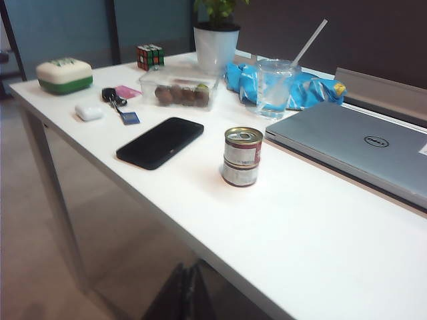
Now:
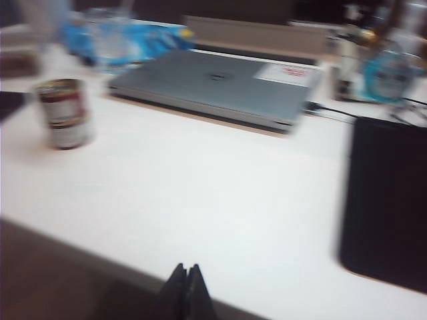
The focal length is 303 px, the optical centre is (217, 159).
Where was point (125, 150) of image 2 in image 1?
[284, 200]
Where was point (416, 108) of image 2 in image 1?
out of view
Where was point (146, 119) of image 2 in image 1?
[301, 171]
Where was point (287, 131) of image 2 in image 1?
out of view
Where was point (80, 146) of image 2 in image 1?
[249, 186]
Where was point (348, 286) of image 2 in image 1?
out of view
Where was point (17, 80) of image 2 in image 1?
[190, 109]
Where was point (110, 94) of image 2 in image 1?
[266, 138]
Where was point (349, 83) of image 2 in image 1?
out of view
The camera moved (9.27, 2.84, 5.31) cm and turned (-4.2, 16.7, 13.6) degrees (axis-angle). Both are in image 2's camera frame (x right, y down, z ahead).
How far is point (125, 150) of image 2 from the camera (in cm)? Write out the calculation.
In image 1: (284, 200)
Lens distortion: small
Without the rotation = (284, 200) rotated by (4.2, -16.7, -13.6) degrees = (200, 171)
Parallax in x = 200 - 125 = 75 px
Pixels from centre = 200 - 217 = -17 px
Depth = (focal length × move right - pixels from centre × move ahead) / parallax = (303 × 9.27 - (-17) × 5.31) / 75 = (2808.81 - (-90.27)) / 75 = 2899.08 / 75 = 38.7 cm
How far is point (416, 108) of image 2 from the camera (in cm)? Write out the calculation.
In image 1: out of view, so can't triangulate
Depth by eye ≈ 49.7 cm
